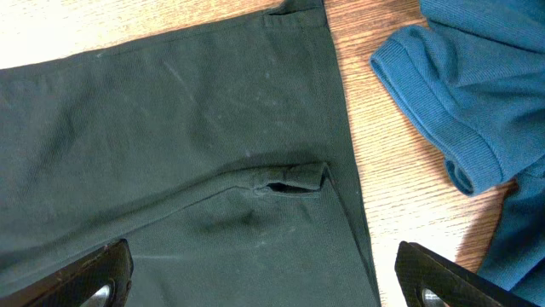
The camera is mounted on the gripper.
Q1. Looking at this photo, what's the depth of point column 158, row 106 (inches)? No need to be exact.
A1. 8

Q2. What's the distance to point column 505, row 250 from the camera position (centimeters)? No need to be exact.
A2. 19

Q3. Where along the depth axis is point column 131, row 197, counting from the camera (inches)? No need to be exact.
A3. 8

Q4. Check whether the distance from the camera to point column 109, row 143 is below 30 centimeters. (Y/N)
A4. Y

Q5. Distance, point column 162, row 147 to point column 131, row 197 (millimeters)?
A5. 43

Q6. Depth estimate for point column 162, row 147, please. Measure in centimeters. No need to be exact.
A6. 20

